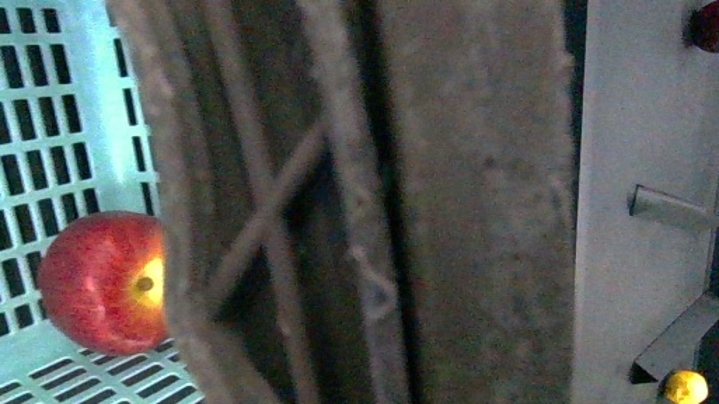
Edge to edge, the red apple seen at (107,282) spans 5cm.
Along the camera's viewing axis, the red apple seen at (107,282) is 26cm out.
